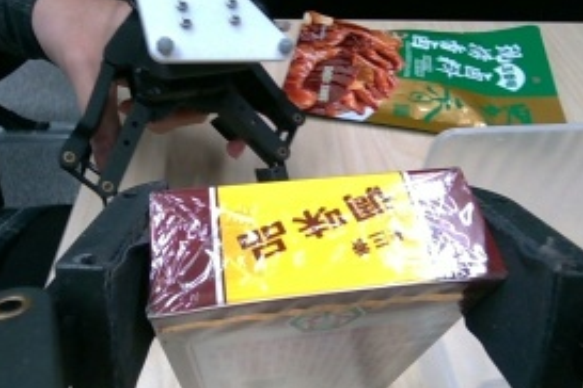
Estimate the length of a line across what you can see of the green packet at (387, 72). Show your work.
Real span ≈ 23.1 cm
Opposite edges: (288, 67), (554, 83)
Span in the image = sqrt((554 - 288)^2 + (83 - 67)^2) = 266 px
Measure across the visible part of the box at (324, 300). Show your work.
Real span ≈ 5.6 cm
Opposite edges: (150, 314), (491, 287)
Span in the image = sqrt((491 - 150)^2 + (314 - 287)^2) = 342 px
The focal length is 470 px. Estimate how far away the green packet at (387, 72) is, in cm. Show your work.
Distance from the camera = focal length * real span / span in the image = 470 * 23.1 / 266 = 40.8 cm
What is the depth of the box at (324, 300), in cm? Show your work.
Distance from the camera = focal length * real span / span in the image = 470 * 5.6 / 342 = 7.7 cm
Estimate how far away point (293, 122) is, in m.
0.265
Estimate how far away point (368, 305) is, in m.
0.078
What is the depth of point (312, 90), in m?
0.396
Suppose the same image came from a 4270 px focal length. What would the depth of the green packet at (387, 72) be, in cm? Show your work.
Distance from the camera = focal length * real span / span in the image = 4270 * 23.1 / 266 = 370.8 cm
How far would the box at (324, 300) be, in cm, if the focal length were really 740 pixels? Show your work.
Distance from the camera = focal length * real span / span in the image = 740 * 5.6 / 342 = 12.1 cm
